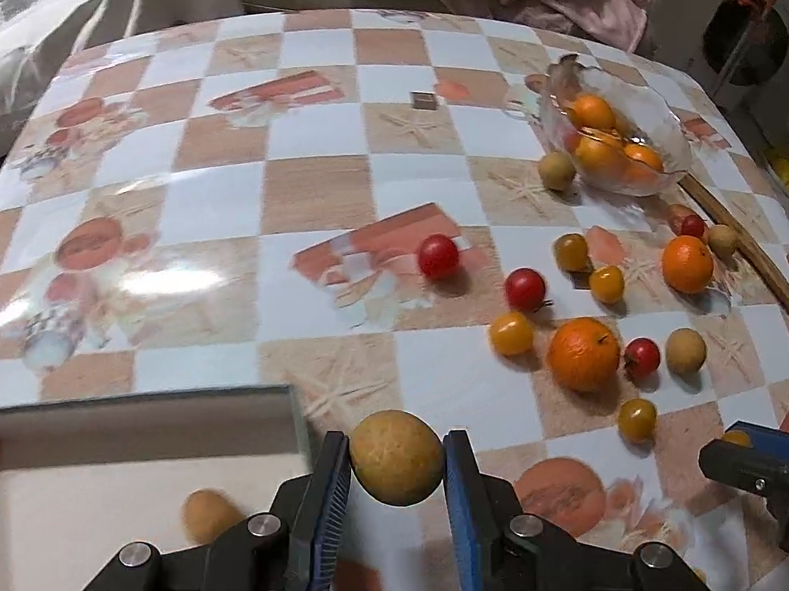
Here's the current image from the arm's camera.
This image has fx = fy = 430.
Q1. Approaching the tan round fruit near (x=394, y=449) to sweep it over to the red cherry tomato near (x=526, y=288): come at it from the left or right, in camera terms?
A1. left

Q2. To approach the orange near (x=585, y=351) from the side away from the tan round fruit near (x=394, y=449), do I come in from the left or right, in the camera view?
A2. right

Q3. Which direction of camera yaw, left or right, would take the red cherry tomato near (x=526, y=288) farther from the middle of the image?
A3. left

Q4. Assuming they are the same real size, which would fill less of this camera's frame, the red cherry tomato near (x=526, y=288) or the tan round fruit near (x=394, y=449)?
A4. the red cherry tomato

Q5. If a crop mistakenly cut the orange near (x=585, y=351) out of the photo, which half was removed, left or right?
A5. right

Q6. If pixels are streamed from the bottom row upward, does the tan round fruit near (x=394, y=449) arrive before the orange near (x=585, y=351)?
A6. yes

